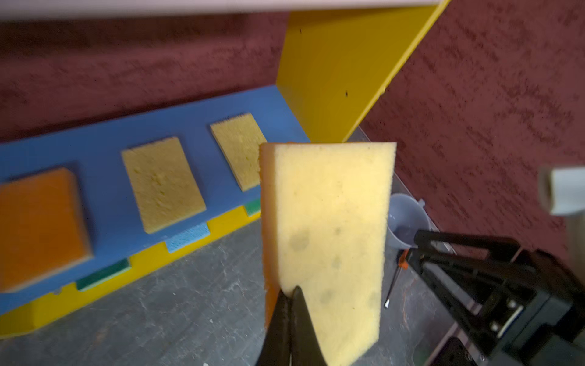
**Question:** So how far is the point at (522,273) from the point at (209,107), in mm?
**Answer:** 430

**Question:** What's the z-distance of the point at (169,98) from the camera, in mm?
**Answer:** 491

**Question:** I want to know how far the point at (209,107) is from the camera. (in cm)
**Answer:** 37.8

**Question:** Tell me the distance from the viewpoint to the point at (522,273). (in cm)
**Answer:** 13.9

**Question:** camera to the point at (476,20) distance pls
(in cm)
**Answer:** 40.2

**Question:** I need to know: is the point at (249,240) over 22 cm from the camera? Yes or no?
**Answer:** yes

